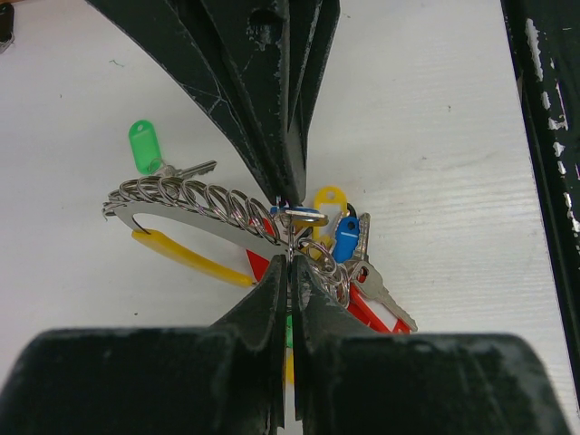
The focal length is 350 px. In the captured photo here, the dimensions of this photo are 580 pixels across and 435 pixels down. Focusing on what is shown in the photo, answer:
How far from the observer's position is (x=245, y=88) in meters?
0.094

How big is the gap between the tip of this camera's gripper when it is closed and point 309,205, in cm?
9.7

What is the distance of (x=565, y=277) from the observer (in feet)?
0.669

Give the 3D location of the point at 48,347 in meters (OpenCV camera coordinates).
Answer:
(-0.024, 0.013, 0.033)

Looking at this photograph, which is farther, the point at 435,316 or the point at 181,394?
the point at 435,316

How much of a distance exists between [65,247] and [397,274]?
0.822 ft

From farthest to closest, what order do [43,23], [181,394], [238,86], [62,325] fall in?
1. [43,23]
2. [62,325]
3. [238,86]
4. [181,394]

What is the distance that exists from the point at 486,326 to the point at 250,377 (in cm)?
20.5

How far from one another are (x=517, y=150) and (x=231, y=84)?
20.4 centimetres

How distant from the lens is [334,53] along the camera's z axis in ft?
0.862

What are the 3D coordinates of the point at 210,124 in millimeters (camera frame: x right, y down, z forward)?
(-65, -71, 272)

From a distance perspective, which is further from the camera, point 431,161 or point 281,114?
point 431,161

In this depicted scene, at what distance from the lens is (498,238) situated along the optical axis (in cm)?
21.5

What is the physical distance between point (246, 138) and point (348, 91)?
0.546 ft

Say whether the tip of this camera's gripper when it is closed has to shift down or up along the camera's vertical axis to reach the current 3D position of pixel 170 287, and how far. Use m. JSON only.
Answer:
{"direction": "down", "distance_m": 0.031}

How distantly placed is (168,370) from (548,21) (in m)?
0.307

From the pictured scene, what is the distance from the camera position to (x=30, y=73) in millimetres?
320

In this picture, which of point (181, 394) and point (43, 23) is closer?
point (181, 394)

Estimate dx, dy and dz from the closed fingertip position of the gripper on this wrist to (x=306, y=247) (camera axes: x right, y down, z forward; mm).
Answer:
(7, -5, 11)

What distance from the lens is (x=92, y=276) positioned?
26.5 centimetres

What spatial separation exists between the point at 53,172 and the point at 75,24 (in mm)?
143

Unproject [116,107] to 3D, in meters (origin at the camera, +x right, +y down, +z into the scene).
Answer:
(-0.150, -0.091, 0.293)

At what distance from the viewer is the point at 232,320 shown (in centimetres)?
8.3

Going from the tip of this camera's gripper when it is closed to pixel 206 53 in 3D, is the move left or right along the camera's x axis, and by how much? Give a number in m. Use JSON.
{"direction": "left", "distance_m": 0.019}

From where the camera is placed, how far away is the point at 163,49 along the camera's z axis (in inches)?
3.34

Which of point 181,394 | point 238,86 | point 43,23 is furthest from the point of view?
point 43,23

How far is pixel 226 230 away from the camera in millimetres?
143
